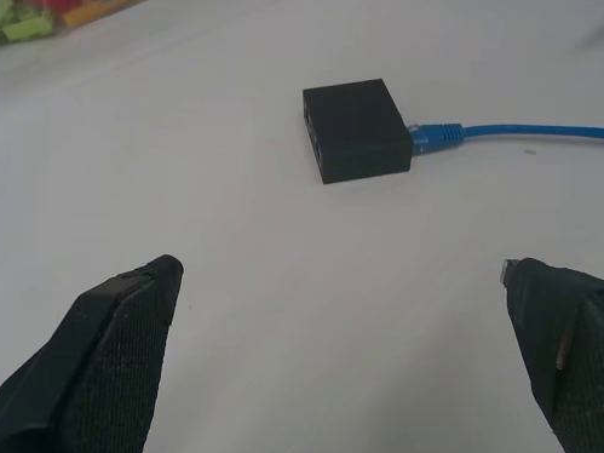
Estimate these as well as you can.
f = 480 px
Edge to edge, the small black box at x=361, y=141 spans 1.8 inches.
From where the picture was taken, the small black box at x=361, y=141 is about 8.7 inches away.
